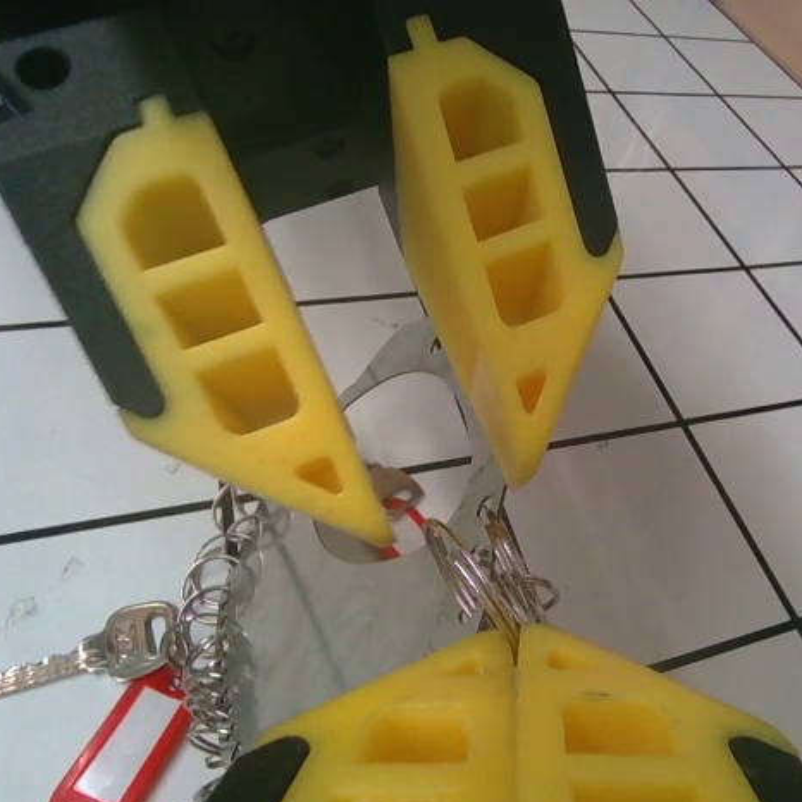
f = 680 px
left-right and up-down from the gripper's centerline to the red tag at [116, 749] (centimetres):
left 11, then down 10
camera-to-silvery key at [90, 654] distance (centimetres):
21
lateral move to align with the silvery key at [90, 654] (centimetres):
left 13
